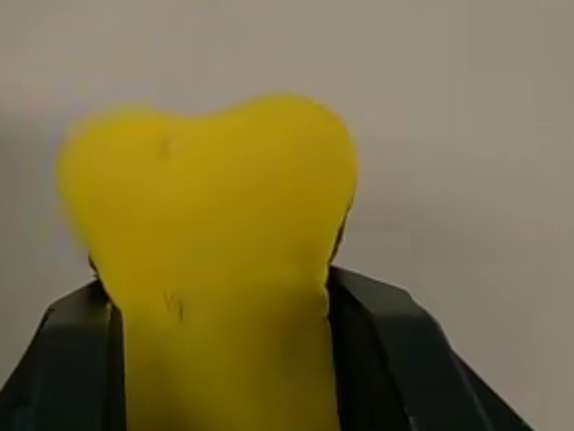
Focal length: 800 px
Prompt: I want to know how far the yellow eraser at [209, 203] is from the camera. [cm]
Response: It's about 9.4 cm away.

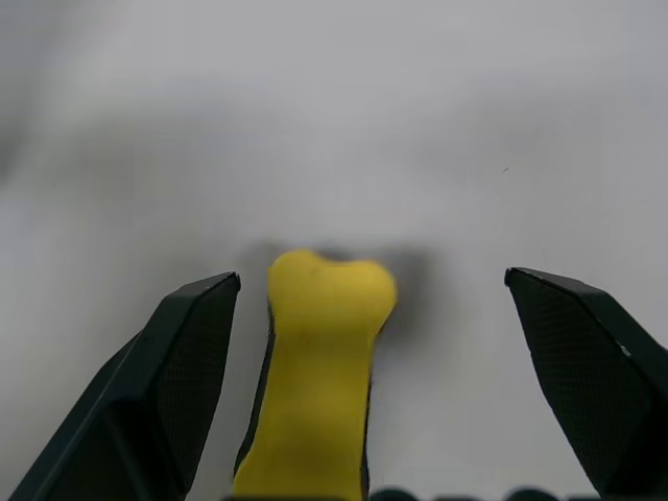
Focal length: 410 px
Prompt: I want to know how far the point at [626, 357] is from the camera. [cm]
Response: It's about 6.3 cm away.

